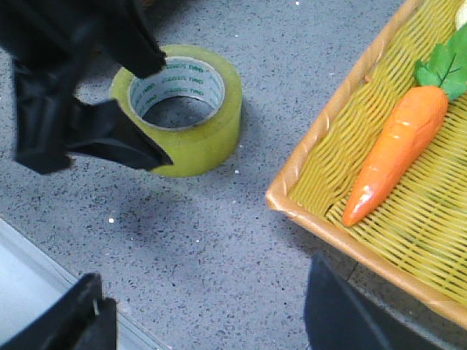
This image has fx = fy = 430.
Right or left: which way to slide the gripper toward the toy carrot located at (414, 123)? right
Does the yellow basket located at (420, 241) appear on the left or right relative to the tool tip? right
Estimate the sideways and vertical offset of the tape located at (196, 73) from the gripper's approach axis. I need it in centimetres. 0.7 centimetres to the left / 2.8 centimetres up
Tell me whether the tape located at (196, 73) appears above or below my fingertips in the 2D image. above
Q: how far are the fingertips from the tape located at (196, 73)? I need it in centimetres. 30.1 centimetres
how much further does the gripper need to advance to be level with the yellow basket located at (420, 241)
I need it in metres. 0.190 metres
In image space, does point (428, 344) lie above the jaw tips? no
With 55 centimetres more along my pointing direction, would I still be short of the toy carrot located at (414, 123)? no
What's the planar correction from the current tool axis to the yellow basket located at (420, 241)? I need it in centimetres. 16.0 centimetres to the right / 8.2 centimetres down
